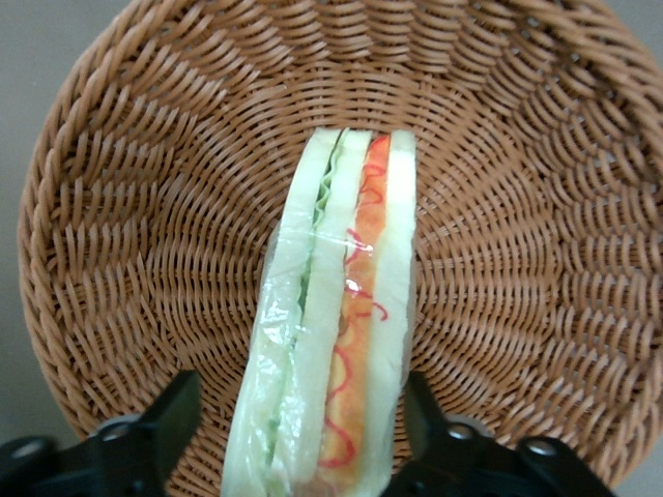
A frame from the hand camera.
What's the depth to the woven wall at pixel column 94, row 260?
1: 19.4 centimeters 2: 42.0 centimeters
1: 19.4 centimeters
The woven wall at pixel column 94, row 260 to point column 244, row 286, how far?
1: 7.4 centimeters 2: 28.7 centimeters 3: 18.2 centimeters 4: 11.6 centimeters
1: 7.4 centimeters
If I drew a straight line from point column 593, row 256 to point column 184, row 175, how long would it be?
1: 10.2 centimeters 2: 20.6 centimeters
2: 20.6 centimeters
Say the depth of point column 214, row 301.
1: 12.9 centimeters 2: 21.8 centimeters
2: 21.8 centimeters
How far apart, point to point, are point column 214, row 301 and point column 494, row 148?
1: 16.6 centimeters 2: 6.6 centimeters 3: 26.3 centimeters 4: 10.5 centimeters
1: 16.6 centimeters
how far away is point column 184, row 175 from the camera in this shot
1: 20.5 centimeters 2: 10.3 centimeters 3: 5.2 centimeters
1: 20.5 centimeters
Between point column 244, row 286 and point column 367, row 376, what's closest to the camera?
1: point column 244, row 286 2: point column 367, row 376
2: point column 367, row 376
How far is point column 367, row 376 away from point column 440, row 31?
1: 35.1 centimeters 2: 22.7 centimeters 3: 14.7 centimeters 4: 54.0 centimeters
3: 14.7 centimeters
